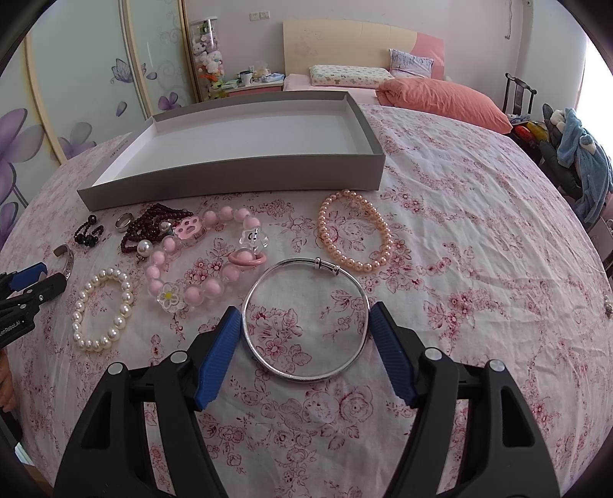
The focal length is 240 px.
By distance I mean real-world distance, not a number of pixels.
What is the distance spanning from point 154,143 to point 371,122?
32.1cm

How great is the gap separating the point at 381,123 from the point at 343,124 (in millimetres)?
56

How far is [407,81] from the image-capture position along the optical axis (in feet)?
2.968

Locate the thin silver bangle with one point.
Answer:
(306,320)

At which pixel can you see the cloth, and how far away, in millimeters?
[459, 268], 137 millimeters

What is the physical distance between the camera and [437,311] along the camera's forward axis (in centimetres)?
12.0

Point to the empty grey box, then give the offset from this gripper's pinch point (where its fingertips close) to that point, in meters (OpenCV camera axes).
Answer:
[237, 174], offset (-0.054, -0.093, 0.042)

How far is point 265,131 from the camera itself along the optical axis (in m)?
0.263

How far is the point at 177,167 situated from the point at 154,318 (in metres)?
0.116

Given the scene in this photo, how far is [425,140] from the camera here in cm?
25.8

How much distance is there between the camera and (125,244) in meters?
0.159

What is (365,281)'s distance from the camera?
135 millimetres

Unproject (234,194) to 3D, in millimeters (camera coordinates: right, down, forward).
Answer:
(-60, -45, 188)

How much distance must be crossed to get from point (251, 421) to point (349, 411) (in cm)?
4.6

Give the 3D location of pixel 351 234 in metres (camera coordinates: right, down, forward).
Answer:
(0.031, -0.010, 0.158)

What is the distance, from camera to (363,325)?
11.8 centimetres

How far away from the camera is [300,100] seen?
296mm

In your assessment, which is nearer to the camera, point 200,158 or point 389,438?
point 389,438

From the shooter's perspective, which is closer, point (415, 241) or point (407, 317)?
point (407, 317)

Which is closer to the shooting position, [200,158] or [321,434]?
[321,434]
